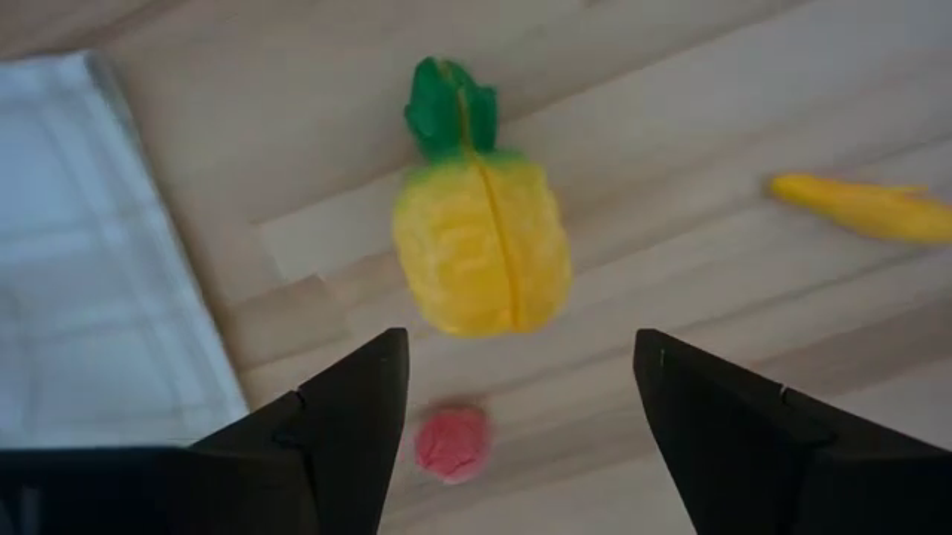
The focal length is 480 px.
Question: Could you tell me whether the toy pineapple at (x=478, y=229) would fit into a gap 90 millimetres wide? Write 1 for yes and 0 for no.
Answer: 1

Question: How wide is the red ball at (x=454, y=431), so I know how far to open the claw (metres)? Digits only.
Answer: 0.027

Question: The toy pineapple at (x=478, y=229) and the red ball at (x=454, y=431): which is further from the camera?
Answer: red ball

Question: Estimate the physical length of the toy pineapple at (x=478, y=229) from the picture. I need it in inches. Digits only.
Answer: 3.1

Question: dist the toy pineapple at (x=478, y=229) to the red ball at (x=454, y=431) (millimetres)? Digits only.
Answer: 90

